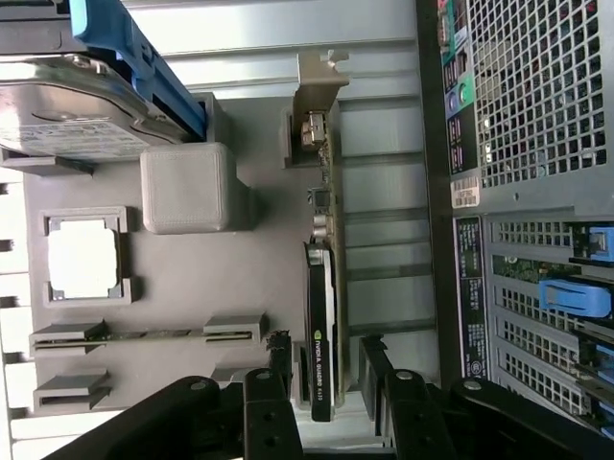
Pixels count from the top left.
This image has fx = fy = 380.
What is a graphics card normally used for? Producing images for a display
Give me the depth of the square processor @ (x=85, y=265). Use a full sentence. Along the camera's viewing axis, the square processor @ (x=85, y=265) is 9.5 inches out.
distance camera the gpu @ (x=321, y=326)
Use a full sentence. The gpu @ (x=321, y=326) lies at roughly 7.3 inches from the camera.
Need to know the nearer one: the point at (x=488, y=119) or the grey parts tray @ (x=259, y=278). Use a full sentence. Of the point at (x=488, y=119) and the grey parts tray @ (x=259, y=278), nearest the camera position is the point at (x=488, y=119).
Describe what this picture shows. A black robot gripper reaches toward a graphics card standing in a grey holder with other computer parts, next to an open computer case.
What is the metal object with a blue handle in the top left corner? A hard drive
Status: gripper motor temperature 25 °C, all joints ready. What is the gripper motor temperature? The gripper motor temperature is 25 °C.
